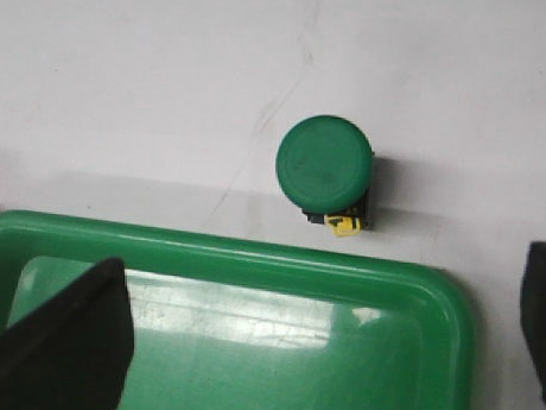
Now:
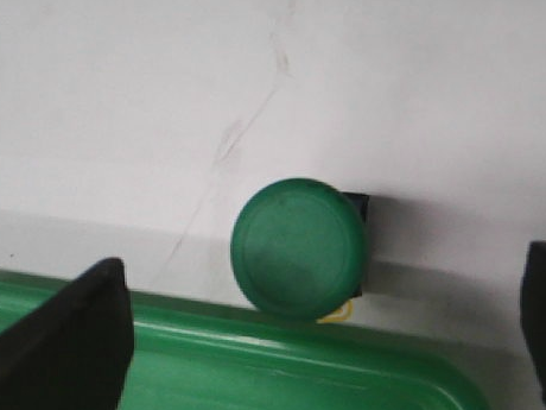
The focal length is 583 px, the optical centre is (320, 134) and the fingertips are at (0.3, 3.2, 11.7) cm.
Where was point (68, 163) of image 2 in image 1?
[137, 135]
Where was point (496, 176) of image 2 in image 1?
[476, 143]
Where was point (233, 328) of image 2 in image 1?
[264, 248]
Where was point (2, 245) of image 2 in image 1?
[84, 198]
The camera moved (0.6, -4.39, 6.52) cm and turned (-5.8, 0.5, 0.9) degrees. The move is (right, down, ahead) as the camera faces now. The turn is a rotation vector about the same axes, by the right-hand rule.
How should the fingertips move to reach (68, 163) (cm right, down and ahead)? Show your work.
Match in image 1: (137, 135)
Lens distortion: small
Without the rotation = (137, 135) rotated by (5.8, -0.5, -0.9) degrees = (130, 79)
Disparity in y = 79 − 163 = -84 px
Pixels from centre = 79 − 134 = -55 px
Depth = (focal length × move down − pixels from centre × move ahead) ÷ disparity = (583 × (-4.39) − (-55) × 6.52) ÷ (-84) = (-2559.37 − (-358.6)) ÷ (-84) = -2200.77 ÷ (-84) = 26.2 cm
Right of the camera = (x − centre x) × depth ÷ focal length = (68 − 320) × 26.2 ÷ 583 = -11.3 cm
Down from the camera = (y − centre y) × depth ÷ focal length = (163 − 134) × 26.2 ÷ 583 = 1.3 cm
Offset = (right, down, depth) − fingertips = (-11.3, 1.3, 26.2) − (0.3, 3.2, 11.7) = (-11.6, -1.9, 14.5) cm
Is that point where the fingertips would close? no
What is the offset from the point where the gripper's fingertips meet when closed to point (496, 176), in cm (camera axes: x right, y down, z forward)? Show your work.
Match in image 1: (476, 143)
Lens distortion: small
Without the rotation = (476, 143) rotated by (5.8, -0.5, -0.9) degrees = (471, 81)
Disparity in y = 81 − 176 = -95 px
Pixels from centre = 81 − 134 = -53 px
Depth = (focal length × move down − pixels from centre × move ahead) ÷ disparity = (583 × (-4.39) − (-53) × 6.52) ÷ (-95) = (-2559.37 − (-345.56)) ÷ (-95) = -2213.81 ÷ (-95) = 23.3 cm
Right of the camera = (x − centre x) × depth ÷ focal length = (496 − 320) × 23.3 ÷ 583 = 7.0 cm
Down from the camera = (y − centre y) × depth ÷ focal length = (176 − 134) × 23.3 ÷ 583 = 1.7 cm
Offset = (right, down, depth) − fingertips = (7.0, 1.7, 23.3) − (0.3, 3.2, 11.7) = (6.7, -1.5, 11.6) cm
Is that point where the fingertips would close? no
